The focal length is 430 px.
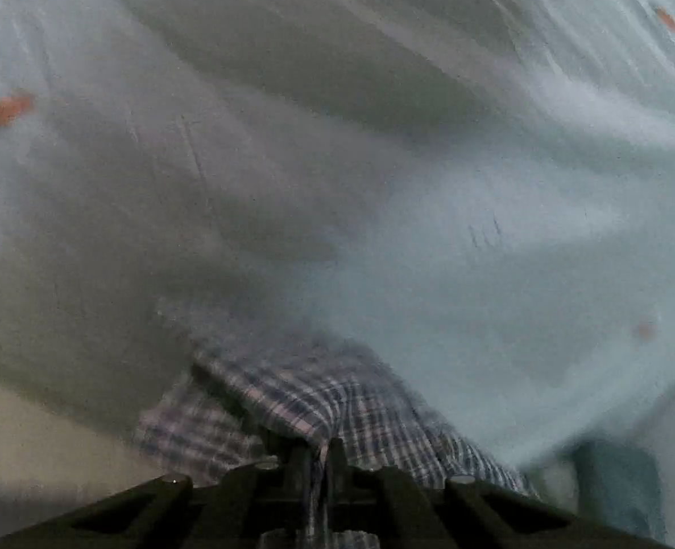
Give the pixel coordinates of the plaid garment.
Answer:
(321,394)

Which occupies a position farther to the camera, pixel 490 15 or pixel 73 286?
pixel 73 286

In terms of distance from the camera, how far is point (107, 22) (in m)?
0.243

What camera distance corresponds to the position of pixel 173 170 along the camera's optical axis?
31.0 centimetres

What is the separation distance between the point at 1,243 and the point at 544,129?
1.701ft

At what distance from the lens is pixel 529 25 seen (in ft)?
0.898

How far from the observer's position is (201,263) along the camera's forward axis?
14.31 inches

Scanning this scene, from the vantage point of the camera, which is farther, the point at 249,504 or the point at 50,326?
the point at 50,326

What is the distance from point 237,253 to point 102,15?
239 millimetres

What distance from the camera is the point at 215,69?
0.267m

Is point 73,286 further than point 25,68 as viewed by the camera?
Yes

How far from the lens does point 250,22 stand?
0.253 metres

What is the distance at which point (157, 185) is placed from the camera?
0.319m

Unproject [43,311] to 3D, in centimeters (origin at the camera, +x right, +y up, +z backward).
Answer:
(-30.4, -2.8, -36.0)

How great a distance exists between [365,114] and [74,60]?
0.773ft

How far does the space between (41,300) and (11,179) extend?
129mm

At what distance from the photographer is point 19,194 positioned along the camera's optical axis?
1.009 ft

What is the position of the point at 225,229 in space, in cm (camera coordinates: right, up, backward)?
(-9.4, 4.0, -34.9)
